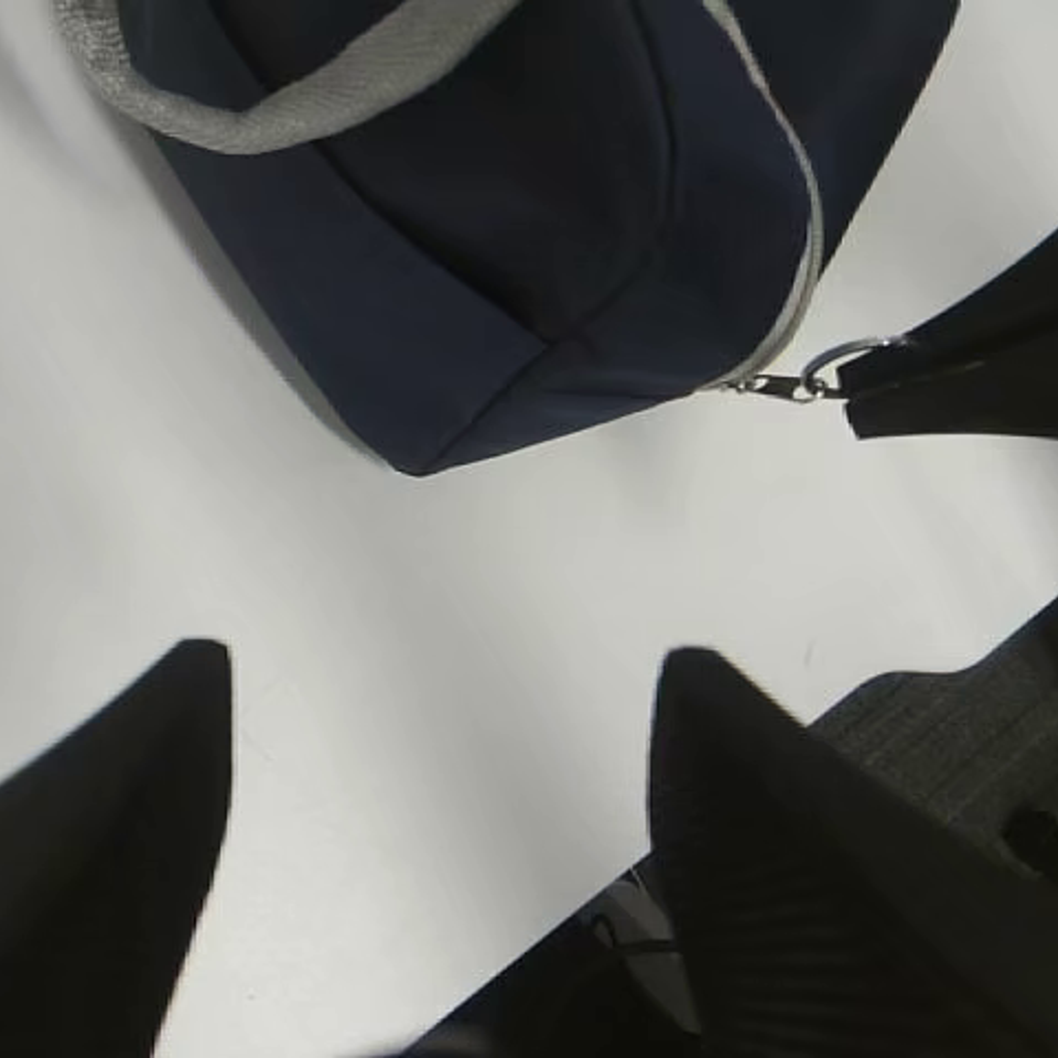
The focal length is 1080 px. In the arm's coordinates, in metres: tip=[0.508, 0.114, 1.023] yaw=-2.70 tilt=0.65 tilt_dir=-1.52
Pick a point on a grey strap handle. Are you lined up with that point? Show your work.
Grey strap handle: pixel (424, 38)
Where the gripper would land, going straight down: (238, 763)
Gap right in the image ≈ 0.013 m
Gap up in the image ≈ 0.145 m
Image right, in the arm's axes = (cos(yaw), sin(yaw)) = (cos(-2.70), sin(-2.70)) = (-0.904, -0.427)
Image up, in the arm's axes = (-sin(yaw), cos(yaw)) = (0.427, -0.904)
Move = gap right × image right + gap up × image up = 0.013 × (-0.904, -0.427) + 0.145 × (0.427, -0.904) = (0.050, -0.137) m
New position = tip + move = (0.508, 0.114) + (0.050, -0.137) = (0.558, -0.023) m
Distance to move = √(0.050² + (-0.137)²) = 0.146 m
Lined up (within 0.02 m)? 0.146 ≥ 0.02, so no
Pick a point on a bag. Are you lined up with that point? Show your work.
Bag: pixel (532, 221)
Where the gripper would land, going straight down: (238, 763)
Gap right in the image ≈ 0.043 m
Gap up in the image ≈ 0.118 m
Image right, in the arm's axes = (cos(yaw), sin(yaw)) = (cos(-2.70), sin(-2.70)) = (-0.904, -0.427)
Image up, in the arm's axes = (-sin(yaw), cos(yaw)) = (0.427, -0.904)
Move = gap right × image right + gap up × image up = 0.043 × (-0.904, -0.427) + 0.118 × (0.427, -0.904) = (0.012, -0.125) m
New position = tip + move = (0.508, 0.114) + (0.012, -0.125) = (0.520, -0.011) m
Distance to move = √(0.012² + (-0.125)²) = 0.126 m
Lined up (within 0.02 m)? 0.126 ≥ 0.02, so no
